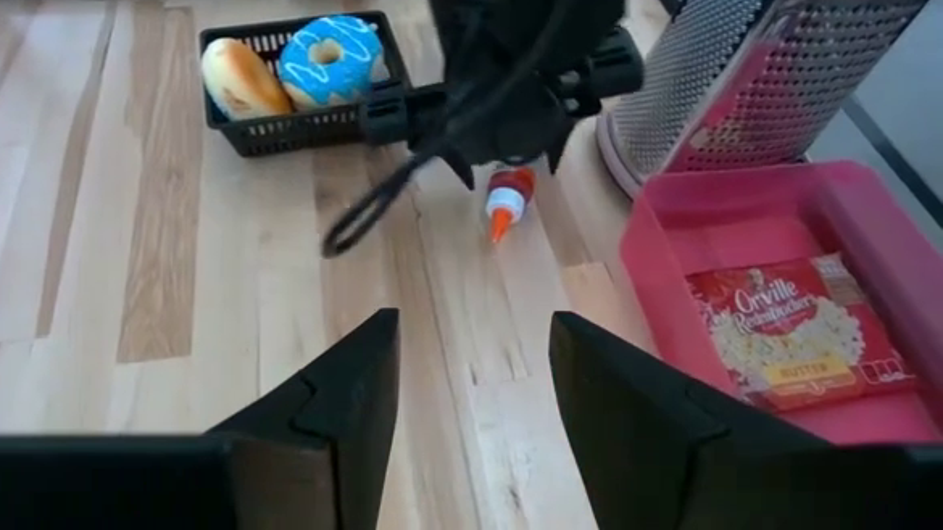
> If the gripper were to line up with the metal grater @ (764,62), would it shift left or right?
right
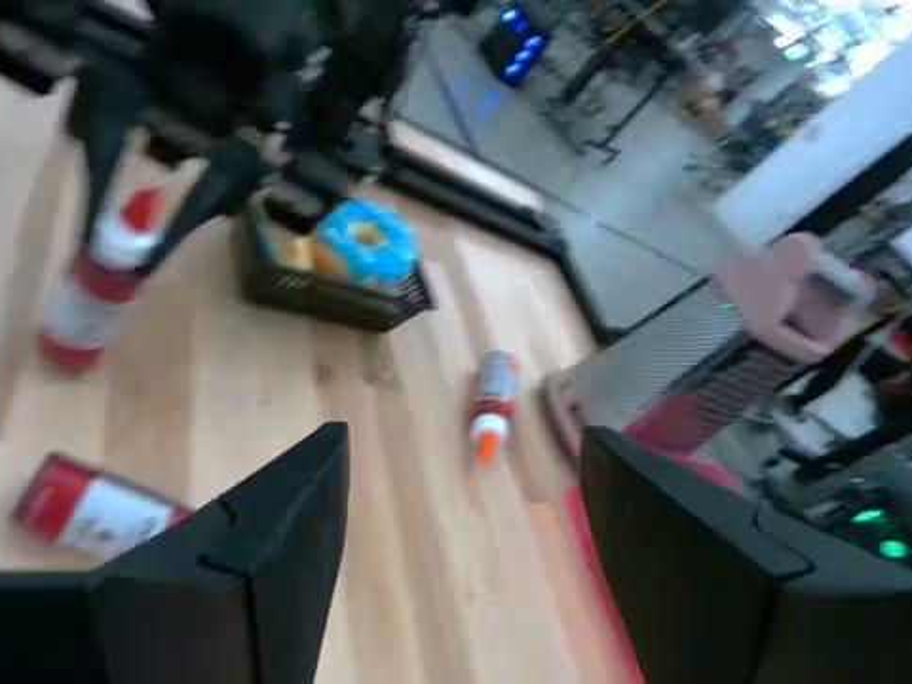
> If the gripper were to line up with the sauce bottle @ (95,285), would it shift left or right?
left
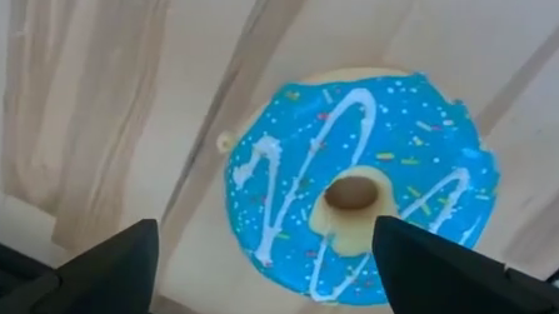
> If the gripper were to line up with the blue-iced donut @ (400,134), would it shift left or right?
right
